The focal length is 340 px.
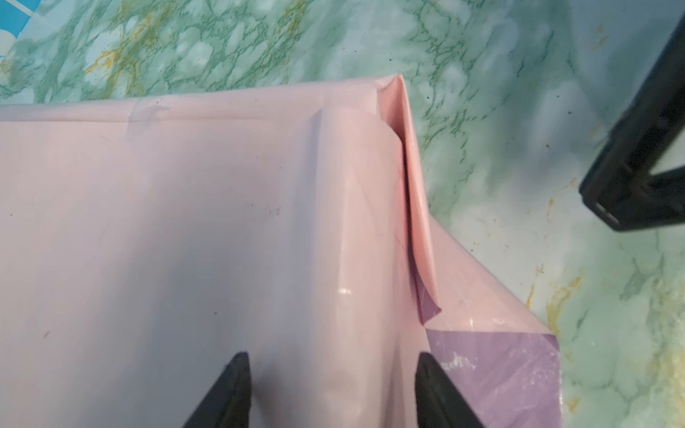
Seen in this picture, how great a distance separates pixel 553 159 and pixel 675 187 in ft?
0.199

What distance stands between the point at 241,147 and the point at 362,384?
0.073 meters

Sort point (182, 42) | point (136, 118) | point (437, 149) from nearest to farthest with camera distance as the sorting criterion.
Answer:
point (136, 118), point (437, 149), point (182, 42)

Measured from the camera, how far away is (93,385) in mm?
112

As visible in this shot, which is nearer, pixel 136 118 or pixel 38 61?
pixel 136 118

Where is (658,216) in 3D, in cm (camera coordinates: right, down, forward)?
(9.0, 0.0, 10.1)

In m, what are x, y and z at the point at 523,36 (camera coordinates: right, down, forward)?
(0.091, -0.084, 0.166)

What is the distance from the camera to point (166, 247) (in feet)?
0.375

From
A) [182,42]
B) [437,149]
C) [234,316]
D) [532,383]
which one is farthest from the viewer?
[182,42]

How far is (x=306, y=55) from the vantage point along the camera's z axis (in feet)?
0.664

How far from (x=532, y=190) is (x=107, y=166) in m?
0.177

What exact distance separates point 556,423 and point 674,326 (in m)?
0.054

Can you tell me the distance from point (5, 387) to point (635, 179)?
0.688 feet

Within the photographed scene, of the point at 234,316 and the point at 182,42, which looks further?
the point at 182,42

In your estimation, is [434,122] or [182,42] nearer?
[434,122]

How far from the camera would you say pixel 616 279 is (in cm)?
14.1

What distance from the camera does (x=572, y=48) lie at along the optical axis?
159 mm

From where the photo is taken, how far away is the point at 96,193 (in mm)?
126

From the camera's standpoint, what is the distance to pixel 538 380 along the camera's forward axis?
144mm

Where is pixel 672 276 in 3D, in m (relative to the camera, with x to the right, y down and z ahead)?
(0.125, 0.021, 0.137)

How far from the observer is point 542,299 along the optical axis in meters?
0.148

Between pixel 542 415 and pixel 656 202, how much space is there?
8.7 centimetres

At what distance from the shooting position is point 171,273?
0.112 m
